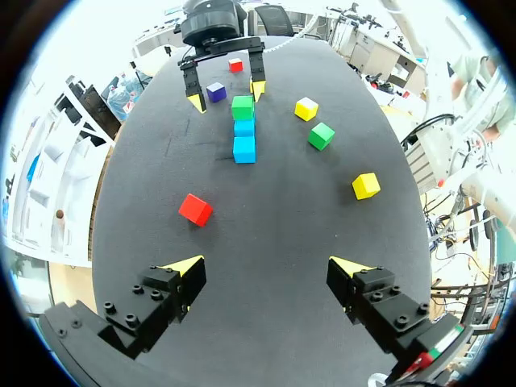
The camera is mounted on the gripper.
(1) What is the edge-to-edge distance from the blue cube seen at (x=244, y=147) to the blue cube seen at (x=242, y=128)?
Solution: about 0.013m
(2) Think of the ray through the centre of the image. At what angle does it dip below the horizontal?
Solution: about 69 degrees
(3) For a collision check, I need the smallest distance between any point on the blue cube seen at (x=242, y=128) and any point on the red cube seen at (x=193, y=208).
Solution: about 0.114m
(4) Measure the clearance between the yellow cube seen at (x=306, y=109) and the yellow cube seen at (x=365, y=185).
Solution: about 0.138m
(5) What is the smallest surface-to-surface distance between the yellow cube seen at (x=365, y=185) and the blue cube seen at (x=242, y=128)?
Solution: about 0.172m
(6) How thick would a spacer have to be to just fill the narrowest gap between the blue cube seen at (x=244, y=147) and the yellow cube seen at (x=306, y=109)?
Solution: about 0.111m
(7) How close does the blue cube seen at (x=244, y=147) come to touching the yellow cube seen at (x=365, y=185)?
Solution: about 0.156m
